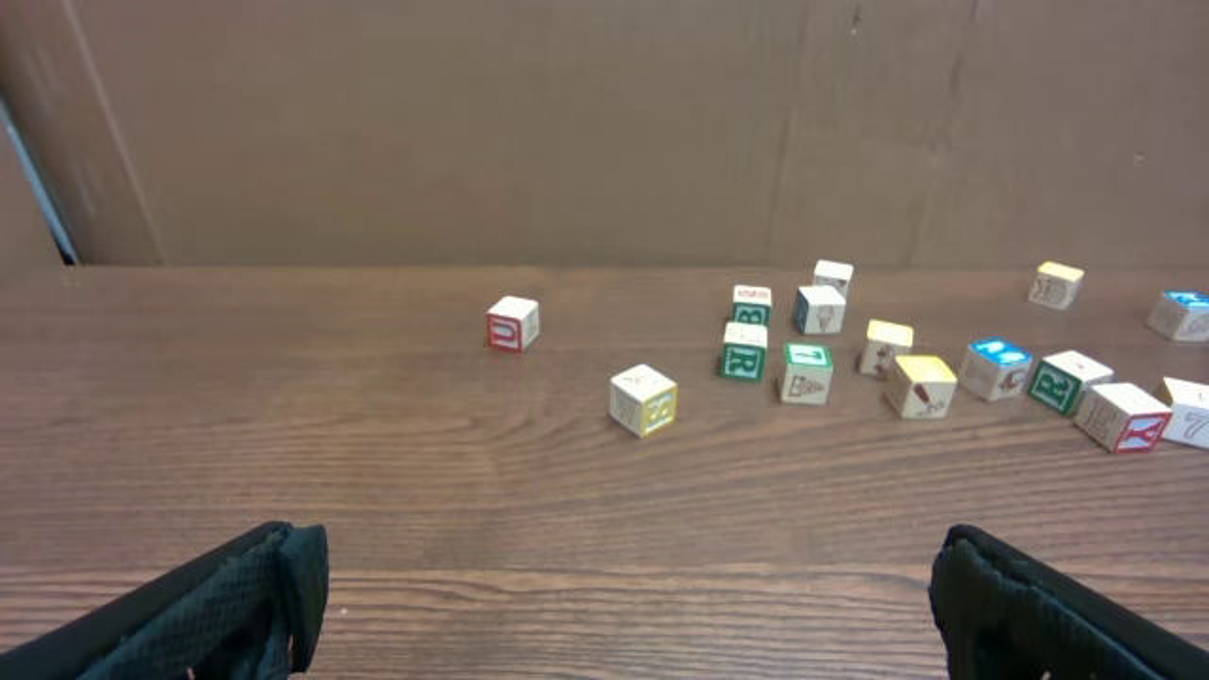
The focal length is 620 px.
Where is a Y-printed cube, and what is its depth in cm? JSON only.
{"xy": [645, 393], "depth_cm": 37.8}
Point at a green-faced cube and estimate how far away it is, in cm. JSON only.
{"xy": [1068, 374], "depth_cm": 40.2}
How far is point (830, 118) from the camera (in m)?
0.561
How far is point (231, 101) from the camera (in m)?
0.584
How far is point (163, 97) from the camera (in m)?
0.586
